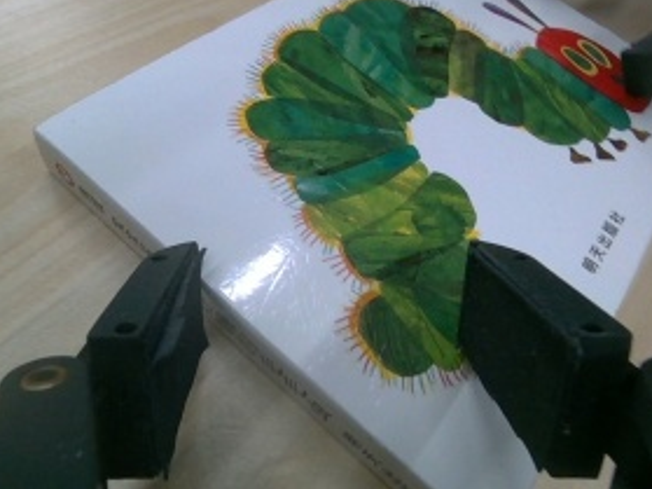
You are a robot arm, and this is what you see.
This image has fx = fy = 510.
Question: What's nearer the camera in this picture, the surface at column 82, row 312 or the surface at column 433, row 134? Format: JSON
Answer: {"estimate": "surface at column 82, row 312"}

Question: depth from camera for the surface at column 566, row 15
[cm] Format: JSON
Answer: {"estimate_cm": 19.3}

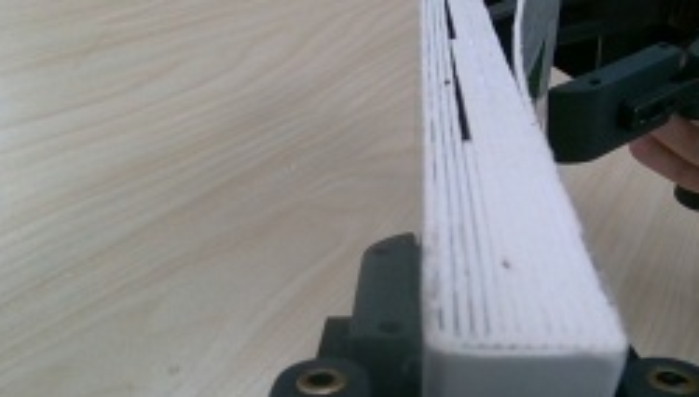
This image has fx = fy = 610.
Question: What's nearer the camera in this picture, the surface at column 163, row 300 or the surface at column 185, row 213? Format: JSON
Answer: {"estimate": "surface at column 163, row 300"}

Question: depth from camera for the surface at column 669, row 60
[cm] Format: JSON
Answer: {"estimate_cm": 15.9}

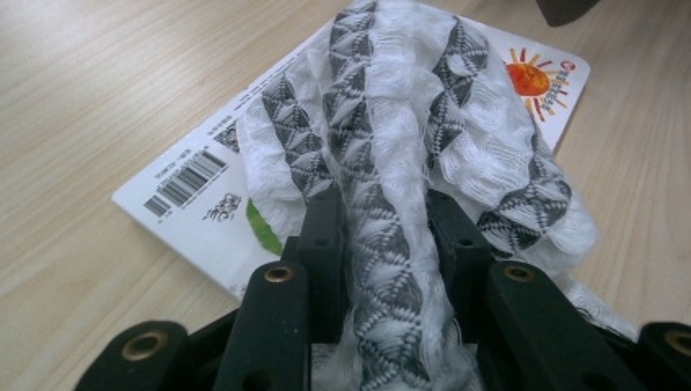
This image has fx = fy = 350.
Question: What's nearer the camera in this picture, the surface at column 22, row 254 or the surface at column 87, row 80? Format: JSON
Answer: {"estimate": "surface at column 22, row 254"}

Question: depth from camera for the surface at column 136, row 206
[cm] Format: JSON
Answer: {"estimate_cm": 12.5}

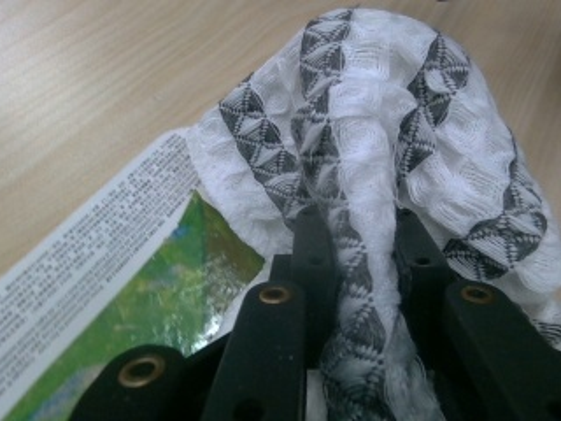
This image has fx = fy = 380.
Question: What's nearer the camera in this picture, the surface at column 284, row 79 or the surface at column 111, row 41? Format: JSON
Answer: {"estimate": "surface at column 284, row 79"}

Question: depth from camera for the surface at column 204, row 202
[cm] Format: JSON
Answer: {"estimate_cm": 12.6}

